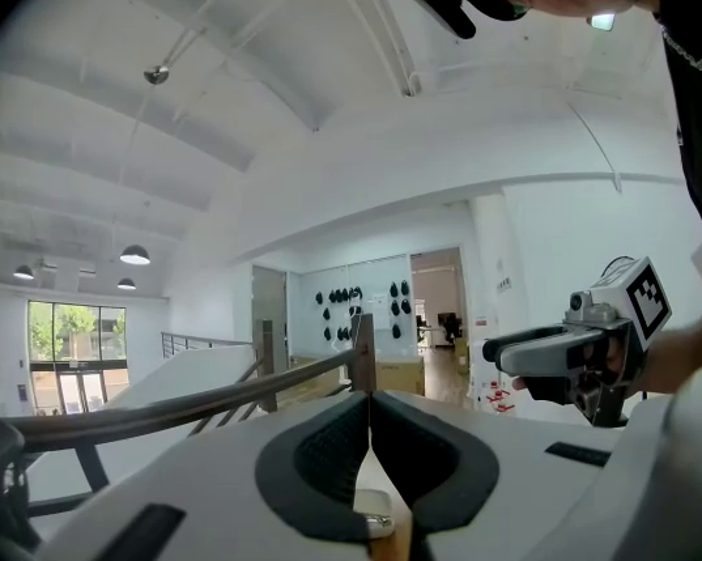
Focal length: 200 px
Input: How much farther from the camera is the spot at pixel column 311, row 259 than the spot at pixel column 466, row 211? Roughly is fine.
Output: I'd say 1.4 meters.
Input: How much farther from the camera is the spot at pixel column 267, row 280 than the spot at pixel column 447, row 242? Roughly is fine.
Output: I'd say 0.6 meters.
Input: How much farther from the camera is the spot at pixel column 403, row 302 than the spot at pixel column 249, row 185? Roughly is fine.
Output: I'd say 0.6 meters.
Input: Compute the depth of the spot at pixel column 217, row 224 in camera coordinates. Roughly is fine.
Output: About 3.0 meters from the camera.
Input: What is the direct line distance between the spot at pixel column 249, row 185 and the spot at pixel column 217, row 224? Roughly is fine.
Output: My estimate is 0.9 meters.
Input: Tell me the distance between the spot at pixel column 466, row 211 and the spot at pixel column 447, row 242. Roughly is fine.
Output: Around 0.6 meters, point to point.
